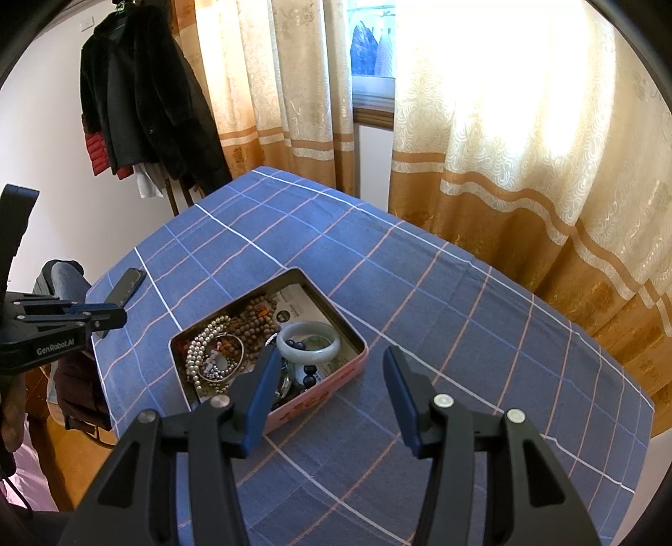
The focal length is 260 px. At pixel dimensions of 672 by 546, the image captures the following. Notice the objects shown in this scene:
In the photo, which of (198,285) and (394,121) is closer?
(198,285)

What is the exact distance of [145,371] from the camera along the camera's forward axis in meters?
0.291

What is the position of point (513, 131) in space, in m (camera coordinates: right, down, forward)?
(0.419, -0.351, 0.386)

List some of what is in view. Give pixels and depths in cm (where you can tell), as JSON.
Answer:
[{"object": "tin", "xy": [328, 389], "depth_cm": 25.5}, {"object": "jade bangle", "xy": [309, 342]}]

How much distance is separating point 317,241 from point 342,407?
266mm

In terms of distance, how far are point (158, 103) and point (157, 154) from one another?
218mm

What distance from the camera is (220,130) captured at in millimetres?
944

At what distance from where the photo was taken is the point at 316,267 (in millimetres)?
390

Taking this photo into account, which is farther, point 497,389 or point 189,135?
point 189,135

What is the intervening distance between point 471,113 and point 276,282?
1.812 feet

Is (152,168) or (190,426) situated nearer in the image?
(190,426)

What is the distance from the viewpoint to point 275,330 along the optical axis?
31.5 centimetres

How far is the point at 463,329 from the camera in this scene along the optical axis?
30.5 cm

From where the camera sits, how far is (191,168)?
96.0 centimetres

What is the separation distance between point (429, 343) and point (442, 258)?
0.146 metres

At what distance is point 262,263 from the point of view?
1.324 feet

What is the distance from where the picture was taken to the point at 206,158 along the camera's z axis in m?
0.958

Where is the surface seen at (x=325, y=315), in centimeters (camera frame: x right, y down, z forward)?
(-0.3, 3.7, 33.7)
